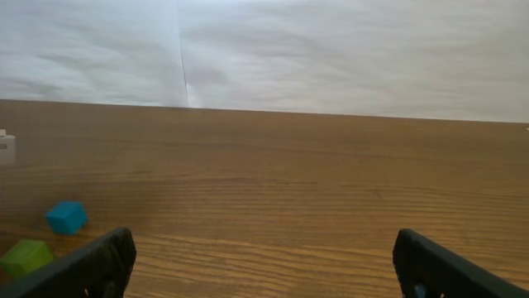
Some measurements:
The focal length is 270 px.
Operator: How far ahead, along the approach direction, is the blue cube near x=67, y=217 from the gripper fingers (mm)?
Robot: Around 158 mm forward.
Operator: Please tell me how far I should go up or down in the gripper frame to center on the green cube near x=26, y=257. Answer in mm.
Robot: Move 138 mm down.
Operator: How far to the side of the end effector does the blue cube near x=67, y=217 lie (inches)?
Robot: Probably 9.0 in left.
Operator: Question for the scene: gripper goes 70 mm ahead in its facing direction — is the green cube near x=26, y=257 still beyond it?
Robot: yes
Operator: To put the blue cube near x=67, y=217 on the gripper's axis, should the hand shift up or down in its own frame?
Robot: You'd move down.
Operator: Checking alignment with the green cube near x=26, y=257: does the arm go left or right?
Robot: Left, as far as I can tell.
